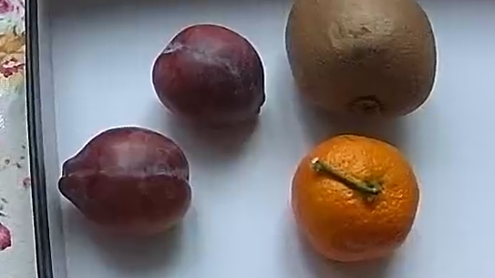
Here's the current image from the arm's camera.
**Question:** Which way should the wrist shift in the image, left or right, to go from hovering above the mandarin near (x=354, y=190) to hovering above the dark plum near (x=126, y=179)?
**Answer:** Left.

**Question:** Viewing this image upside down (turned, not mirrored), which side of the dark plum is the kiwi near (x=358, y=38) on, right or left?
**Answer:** Left.

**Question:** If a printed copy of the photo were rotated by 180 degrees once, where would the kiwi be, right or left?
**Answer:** Left.

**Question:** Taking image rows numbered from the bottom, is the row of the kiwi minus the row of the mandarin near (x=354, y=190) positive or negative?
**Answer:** Positive.

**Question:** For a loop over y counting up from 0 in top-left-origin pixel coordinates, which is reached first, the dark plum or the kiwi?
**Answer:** The kiwi.

